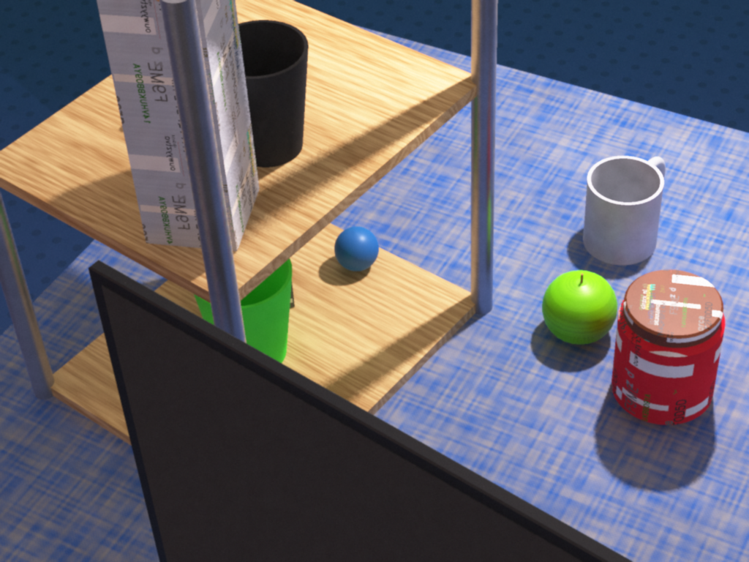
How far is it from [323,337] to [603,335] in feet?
0.837

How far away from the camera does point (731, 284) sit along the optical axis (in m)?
1.407

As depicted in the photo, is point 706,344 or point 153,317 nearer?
point 153,317

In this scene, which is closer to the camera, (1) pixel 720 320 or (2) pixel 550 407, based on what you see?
(1) pixel 720 320

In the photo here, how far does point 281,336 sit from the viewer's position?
131.3 cm

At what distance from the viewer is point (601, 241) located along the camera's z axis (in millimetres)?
1421

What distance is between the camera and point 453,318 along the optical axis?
1374mm

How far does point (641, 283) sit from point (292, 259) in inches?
14.12

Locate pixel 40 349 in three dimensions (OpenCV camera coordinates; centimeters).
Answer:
(-29.3, 6.0, 130.0)

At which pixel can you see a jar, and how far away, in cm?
(668, 347), 121.7 cm

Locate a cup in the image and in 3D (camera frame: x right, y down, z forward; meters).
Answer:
[276,90], at (-0.072, -0.140, 1.087)

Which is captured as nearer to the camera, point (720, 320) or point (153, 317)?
point (153, 317)

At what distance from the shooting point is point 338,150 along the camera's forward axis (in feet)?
3.799

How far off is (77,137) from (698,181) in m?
0.659

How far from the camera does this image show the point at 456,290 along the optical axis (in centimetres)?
140.1

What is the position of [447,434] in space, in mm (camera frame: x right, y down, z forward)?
(63, 133, 1289)

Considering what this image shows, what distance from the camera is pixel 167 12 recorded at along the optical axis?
86.6 cm

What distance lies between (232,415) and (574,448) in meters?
0.531

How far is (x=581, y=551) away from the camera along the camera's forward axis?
66.7cm
